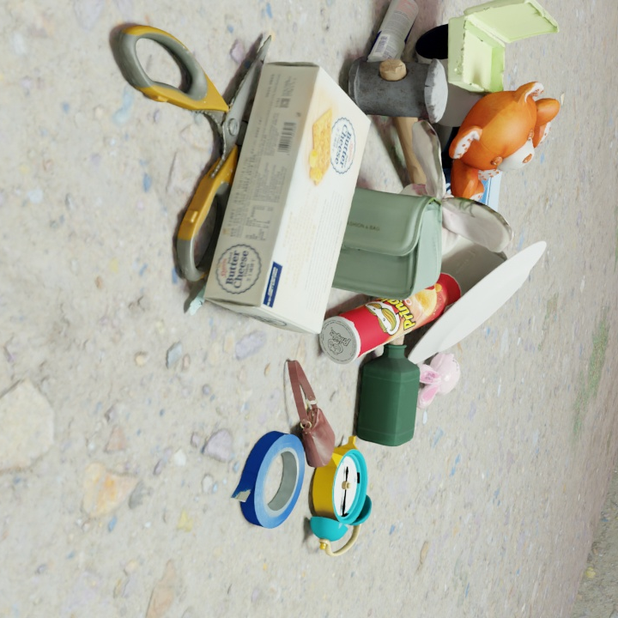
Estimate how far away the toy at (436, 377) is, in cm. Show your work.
Edges: (452, 353), (418, 407)
Physical span parallel to the image plane ~ 9.0 cm
Span in pixels = sqrt((452 - 418)**2 + (407 - 353)**2) = 64 px
Focal length ~ 790 px
Distance = focal length * physical span / span in pixels = 790 * 9.0 / 64 = 111.1 cm
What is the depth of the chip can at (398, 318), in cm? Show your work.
Edges: (321, 349), (458, 282)
Physical span parallel to the image plane ~ 17.5 cm
Span in pixels = sqrt((458 - 321)**2 + (349 - 282)**2) = 153 px
Distance = focal length * physical span / span in pixels = 790 * 17.5 / 153 = 90.4 cm
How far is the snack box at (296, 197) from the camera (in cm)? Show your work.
Edges: (322, 69), (259, 319)
Physical span parallel to the image plane ~ 22.1 cm
Span in pixels = sqrt((322 - 259)**2 + (319 - 69)**2) = 258 px
Distance = focal length * physical span / span in pixels = 790 * 22.1 / 258 = 67.7 cm
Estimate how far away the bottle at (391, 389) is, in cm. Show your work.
Edges: (392, 344), (382, 445)
Physical span parallel to the image plane ~ 12.3 cm
Span in pixels = sqrt((392 - 382)**2 + (445 - 344)**2) = 101 px
Distance = focal length * physical span / span in pixels = 790 * 12.3 / 101 = 96.2 cm
